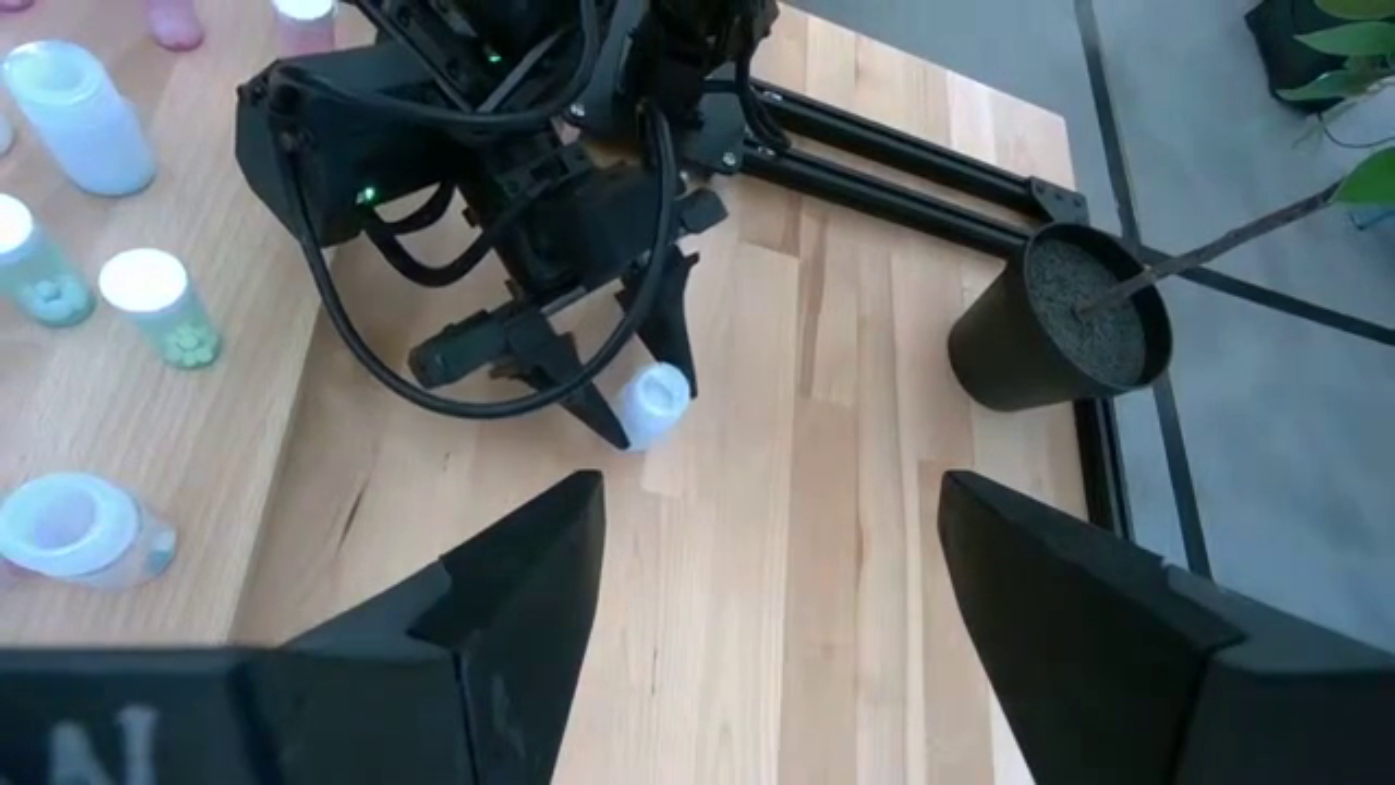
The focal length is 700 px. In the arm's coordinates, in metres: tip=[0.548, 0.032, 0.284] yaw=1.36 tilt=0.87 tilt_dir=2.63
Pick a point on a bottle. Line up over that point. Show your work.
Bottle: pixel (83, 537)
Spot straight below the gripper: (538, 661)
Gap right in the image ~ -0.164 m
Gap up in the image ~ 0.023 m
Image right, in the arm's axes = (cos(yaw), sin(yaw)) = (cos(1.36), sin(1.36)) = (0.209, 0.978)
Image up, in the arm's axes = (-sin(yaw), cos(yaw)) = (-0.978, 0.209)
Move = gap right * image right + gap up * image up = -0.164 * (0.209, 0.978) + 0.023 * (-0.978, 0.209) = (-0.057, -0.156) m
Goal = tip + move = (0.548, 0.032) + (-0.057, -0.156) = (0.491, -0.124) m
Length of the move = sqrt((-0.057)**2 + (-0.156)**2) = 0.166 m
Lined up to begin with (within 0.02 m)? 0.166 >= 0.02, so no
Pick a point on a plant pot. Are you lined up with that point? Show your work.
Plant pot: pixel (1025, 363)
Spot straight below the gripper: (538, 661)
Gap right in the image ~ 0.285 m
Gap up in the image ~ 0.187 m
Image right, in the arm's axes = (cos(yaw), sin(yaw)) = (cos(1.36), sin(1.36)) = (0.209, 0.978)
Image up, in the arm's axes = (-sin(yaw), cos(yaw)) = (-0.978, 0.209)
Move = gap right * image right + gap up * image up = 0.285 * (0.209, 0.978) + 0.187 * (-0.978, 0.209) = (-0.123, 0.318) m
Goal = tip + move = (0.548, 0.032) + (-0.123, 0.318) = (0.425, 0.350) m
Length of the move = sqrt((-0.123)**2 + 0.318**2) = 0.341 m
Lined up (within 0.02 m)? 0.341 >= 0.02, so no
